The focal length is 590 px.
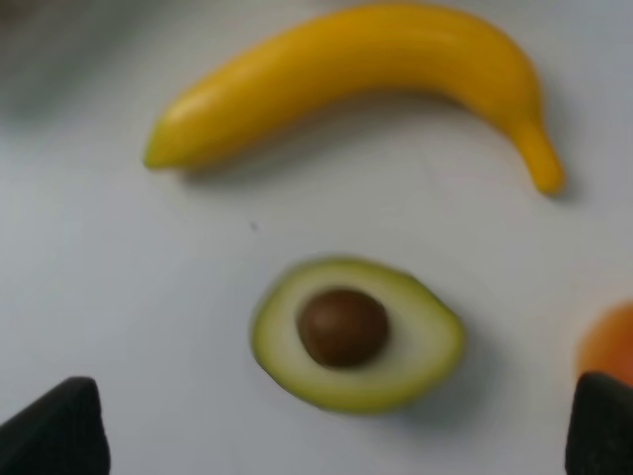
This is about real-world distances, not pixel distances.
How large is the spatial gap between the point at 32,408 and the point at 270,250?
7.66 inches

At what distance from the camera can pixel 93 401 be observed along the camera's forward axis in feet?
0.367

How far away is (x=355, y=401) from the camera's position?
0.248 metres

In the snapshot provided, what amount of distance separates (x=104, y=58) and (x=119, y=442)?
7.57 inches

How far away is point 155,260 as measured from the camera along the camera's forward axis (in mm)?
298

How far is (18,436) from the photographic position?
0.300 feet

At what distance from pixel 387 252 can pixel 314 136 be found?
6.8 cm

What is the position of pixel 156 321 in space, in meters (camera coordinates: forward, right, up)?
(0.296, -0.078, -0.039)

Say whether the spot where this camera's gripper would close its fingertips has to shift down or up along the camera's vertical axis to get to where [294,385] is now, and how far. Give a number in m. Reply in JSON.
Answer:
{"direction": "down", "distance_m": 0.029}

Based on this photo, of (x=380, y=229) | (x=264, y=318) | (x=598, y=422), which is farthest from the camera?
(x=380, y=229)

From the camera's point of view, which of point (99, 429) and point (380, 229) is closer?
point (99, 429)

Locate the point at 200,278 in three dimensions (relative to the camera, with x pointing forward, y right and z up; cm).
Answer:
(29.5, -5.7, -1.8)

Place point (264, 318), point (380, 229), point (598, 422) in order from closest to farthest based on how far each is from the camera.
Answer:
point (598, 422)
point (264, 318)
point (380, 229)

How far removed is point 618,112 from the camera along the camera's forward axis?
0.283 meters

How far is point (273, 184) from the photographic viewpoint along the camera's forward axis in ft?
0.968

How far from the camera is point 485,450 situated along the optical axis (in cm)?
27.7

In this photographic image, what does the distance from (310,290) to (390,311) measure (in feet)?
0.119

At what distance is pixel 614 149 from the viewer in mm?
282

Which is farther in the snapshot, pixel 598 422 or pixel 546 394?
pixel 546 394

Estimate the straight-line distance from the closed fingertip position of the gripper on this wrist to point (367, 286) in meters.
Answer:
0.139

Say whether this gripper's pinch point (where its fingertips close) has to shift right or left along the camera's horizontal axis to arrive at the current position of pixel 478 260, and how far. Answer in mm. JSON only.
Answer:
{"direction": "right", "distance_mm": 73}

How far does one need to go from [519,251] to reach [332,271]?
0.302ft

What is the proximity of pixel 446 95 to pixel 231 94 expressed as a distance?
99 mm

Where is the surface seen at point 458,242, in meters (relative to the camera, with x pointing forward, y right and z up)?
(0.285, 0.069, -0.001)

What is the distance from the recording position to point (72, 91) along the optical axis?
30.8cm

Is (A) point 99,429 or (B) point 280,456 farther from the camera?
(B) point 280,456

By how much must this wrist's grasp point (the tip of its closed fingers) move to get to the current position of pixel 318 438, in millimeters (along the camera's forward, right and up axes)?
(165, -3, -63)
